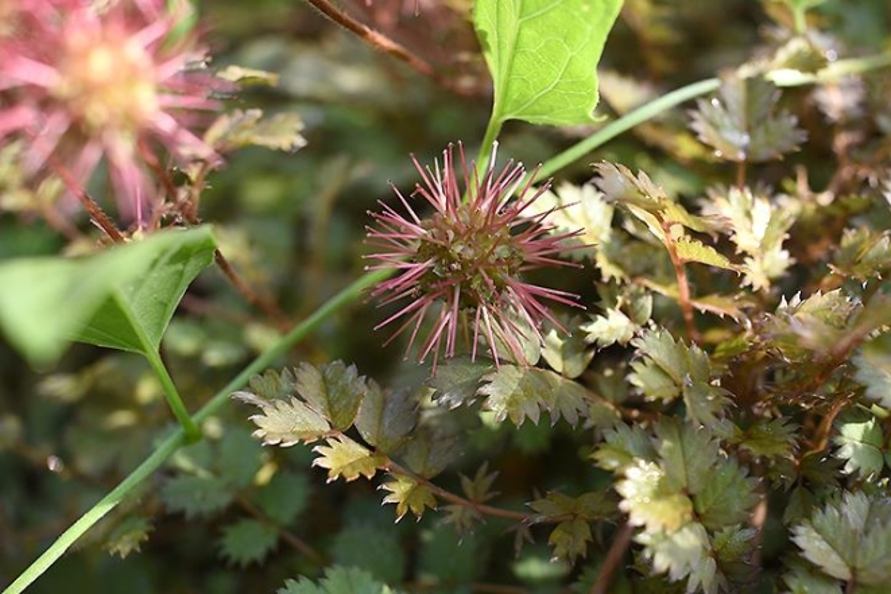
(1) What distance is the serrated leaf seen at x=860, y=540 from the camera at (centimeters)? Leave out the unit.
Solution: 16.0
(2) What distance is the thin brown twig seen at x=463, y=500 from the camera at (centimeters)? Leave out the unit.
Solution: 17.7
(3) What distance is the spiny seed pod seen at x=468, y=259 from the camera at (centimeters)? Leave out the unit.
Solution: 16.9
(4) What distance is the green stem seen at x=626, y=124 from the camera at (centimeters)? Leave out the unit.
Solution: 19.5
